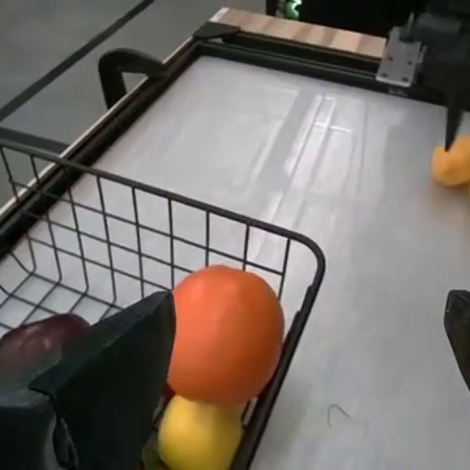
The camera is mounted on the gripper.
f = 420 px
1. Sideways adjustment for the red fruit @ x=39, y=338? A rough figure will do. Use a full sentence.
The arm's lateral step to align the jaws with the red fruit @ x=39, y=338 is 16 cm left.
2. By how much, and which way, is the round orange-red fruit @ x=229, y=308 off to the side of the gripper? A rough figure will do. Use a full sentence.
The lateral move that lines the hand up with the round orange-red fruit @ x=229, y=308 is 3 cm left.
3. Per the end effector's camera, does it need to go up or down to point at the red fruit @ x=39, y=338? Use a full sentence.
To face the red fruit @ x=39, y=338 head-on, the arm should shift in its camera frame down.
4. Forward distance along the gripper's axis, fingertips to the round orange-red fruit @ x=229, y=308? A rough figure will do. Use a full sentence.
The forward offset of the round orange-red fruit @ x=229, y=308 from the gripper's fingertips along the approach axis is 10 cm.
